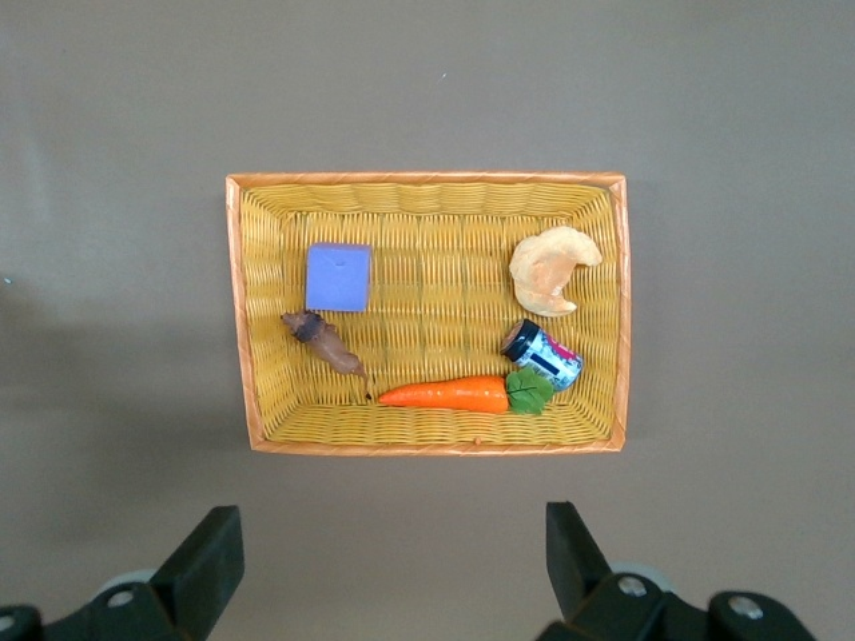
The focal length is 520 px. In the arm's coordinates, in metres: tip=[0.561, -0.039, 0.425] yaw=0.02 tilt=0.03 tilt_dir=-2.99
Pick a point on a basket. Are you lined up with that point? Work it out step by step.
Basket: at (444, 233)
Spot straight below the gripper: (428, 331)
Error right in the image ≈ 0.018 m
Error up in the image ≈ 0.108 m
Image right, in the arm's axes = (cos(yaw), sin(yaw)) = (cos(0.02), sin(0.02)) = (1.000, 0.020)
Image up, in the arm's axes = (-sin(yaw), cos(yaw)) = (-0.020, 1.000)
Move = error right × image right + error up × image up = 0.018 × (1.000, 0.020) + 0.108 × (-0.020, 1.000) = (0.016, 0.108) m
Target = tip + move = (0.561, -0.039) + (0.016, 0.108) = (0.577, 0.069) m
Distance to move = √(0.016² + 0.108²) = 0.109 m
Lined up (within 0.02 m)? 0.109 ≥ 0.02, so no
